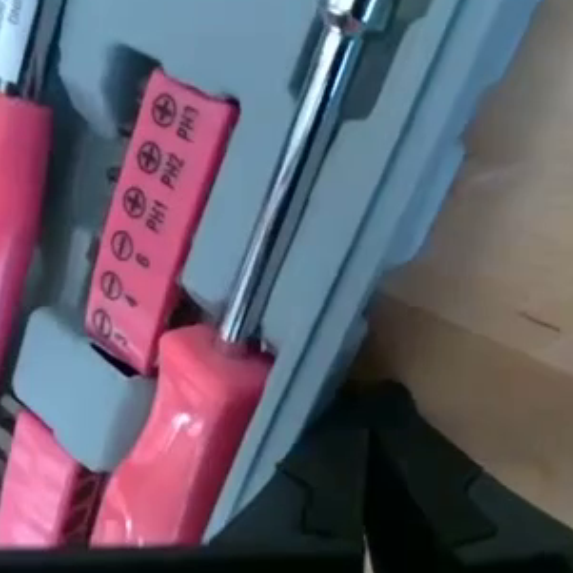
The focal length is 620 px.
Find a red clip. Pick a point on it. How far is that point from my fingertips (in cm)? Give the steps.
Where the fingertips would meet: at (371, 422), depth ≈ 10.9 cm
Red clip: at (187, 120), depth ≈ 8.7 cm
Forward = object depth − fingertip depth = 8.7 − 10.9 = -2.2 cm
Right of the fingertips ≈ -2.8 cm
Down from the fingertips ≈ -4.6 cm
Straight-line distance = √(forward² + right² + down²) = √((-2.2)² + (-2.8)² + (-4.6)²) = 5.8 cm
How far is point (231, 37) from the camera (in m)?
0.084
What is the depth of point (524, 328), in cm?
8.6
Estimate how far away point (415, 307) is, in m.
0.094
